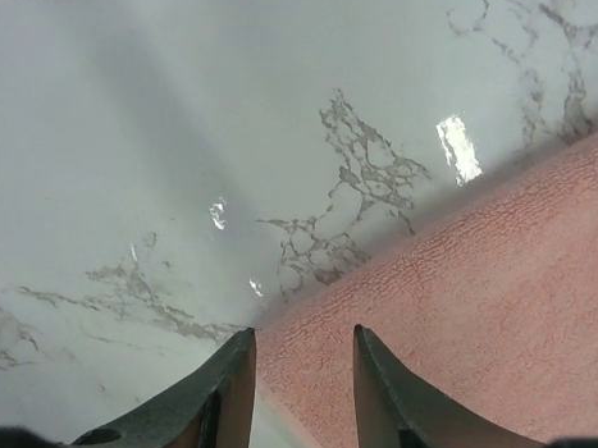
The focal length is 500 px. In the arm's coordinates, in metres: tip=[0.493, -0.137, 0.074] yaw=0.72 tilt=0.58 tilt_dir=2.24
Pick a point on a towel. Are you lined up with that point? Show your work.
Towel: pixel (552, 304)
Spot straight below the gripper: (299, 276)
Offset right in the image ≈ 0.105 m
Offset up in the image ≈ -0.012 m
Image right, in the arm's axes = (cos(yaw), sin(yaw)) = (cos(0.72), sin(0.72)) = (0.752, 0.659)
Image up, in the arm's axes = (-sin(yaw), cos(yaw)) = (-0.659, 0.752)
Move = offset right · image right + offset up · image up = 0.105 · (0.752, 0.659) + (-0.012) · (-0.659, 0.752) = (0.087, 0.060) m
Target = tip + move = (0.493, -0.137) + (0.087, 0.060) = (0.580, -0.077) m
Length of the move = √(0.087² + 0.060²) = 0.106 m
Lined up (within 0.02 m)? 0.106 ≥ 0.02, so no
